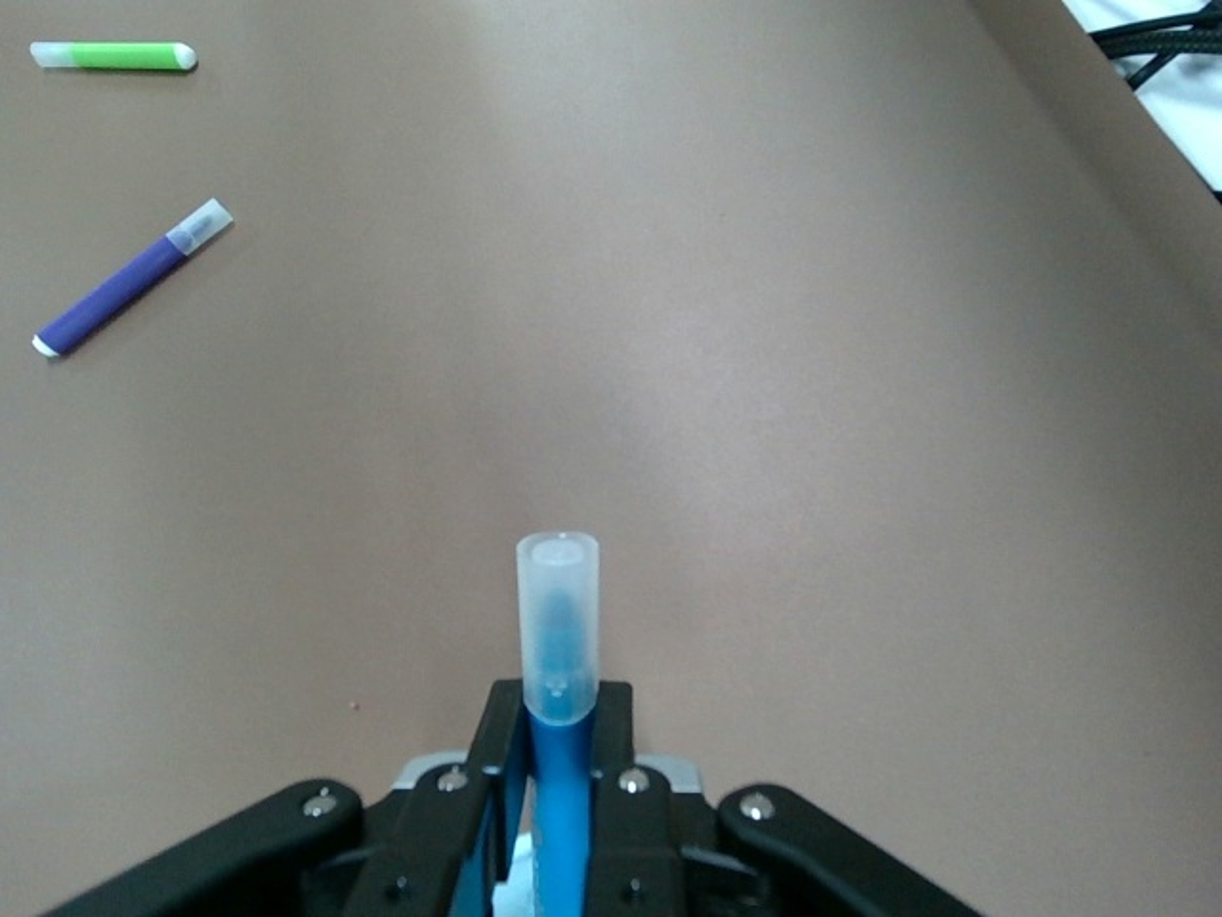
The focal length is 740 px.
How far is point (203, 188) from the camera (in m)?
0.45
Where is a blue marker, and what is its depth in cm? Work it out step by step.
Position in the image: (180, 243)
Endpoints: (41, 352), (223, 207)
Size in the image = √((223 − 41)² + (352 − 207)²) = 233 px
Physical size ≈ 13.2 cm
Distance = focal length × physical size ÷ size in the image = 740 × 13.2 ÷ 233 = 41.9 cm
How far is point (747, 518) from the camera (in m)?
0.32
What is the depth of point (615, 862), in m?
0.09
